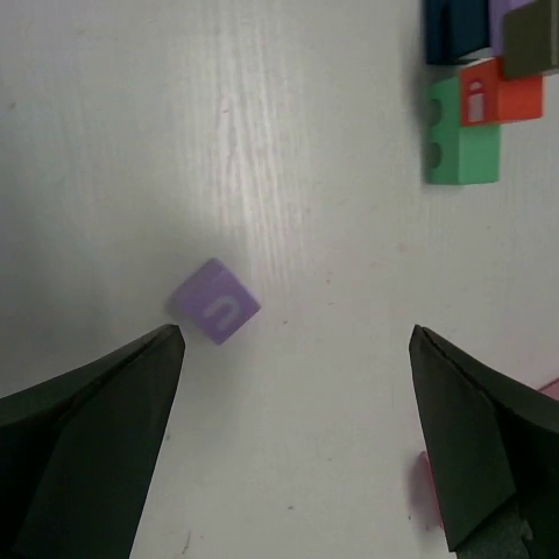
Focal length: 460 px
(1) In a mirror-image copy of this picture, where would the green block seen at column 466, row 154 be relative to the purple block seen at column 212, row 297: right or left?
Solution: Left.
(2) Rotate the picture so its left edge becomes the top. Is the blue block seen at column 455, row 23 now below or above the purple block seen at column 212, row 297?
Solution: Below.
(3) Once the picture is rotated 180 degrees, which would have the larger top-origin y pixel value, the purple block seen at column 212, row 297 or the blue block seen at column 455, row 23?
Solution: The blue block.
